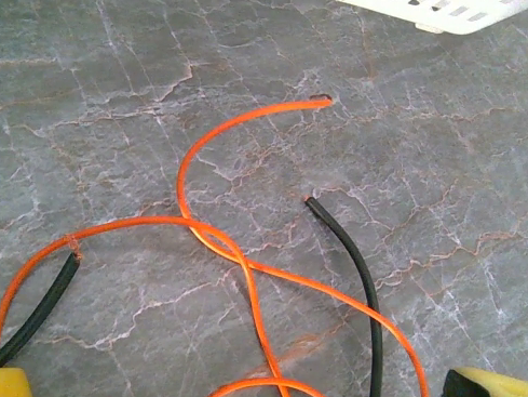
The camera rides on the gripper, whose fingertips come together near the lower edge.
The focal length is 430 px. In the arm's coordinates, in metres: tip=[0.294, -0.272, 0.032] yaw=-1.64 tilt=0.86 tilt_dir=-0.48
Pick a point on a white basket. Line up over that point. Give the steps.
White basket: pixel (456, 3)
Where the gripper would land: (202, 389)
Offset right in the image ~ 0.092 m
Offset up in the image ~ 0.139 m
Image right, in the arm's axes = (cos(yaw), sin(yaw)) = (cos(-1.64), sin(-1.64)) = (-0.069, -0.998)
Image up, in the arm's axes = (-sin(yaw), cos(yaw)) = (0.998, -0.069)
Move = offset right * image right + offset up * image up = 0.092 * (-0.069, -0.998) + 0.139 * (0.998, -0.069) = (0.132, -0.101) m
Goal = tip + move = (0.294, -0.272) + (0.132, -0.101) = (0.426, -0.373) m
Length of the move = sqrt(0.132**2 + (-0.101)**2) = 0.166 m
Lined up before moving (within 0.02 m)? 0.166 >= 0.02, so no
